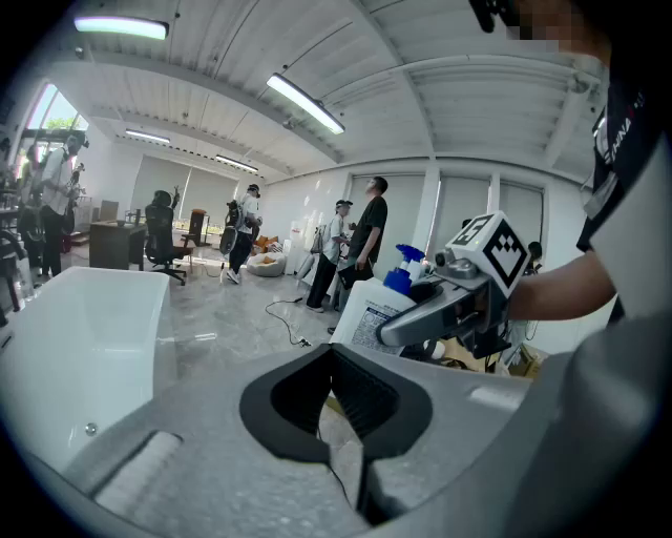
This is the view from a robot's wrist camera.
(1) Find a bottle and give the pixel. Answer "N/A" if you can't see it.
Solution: (368,314)
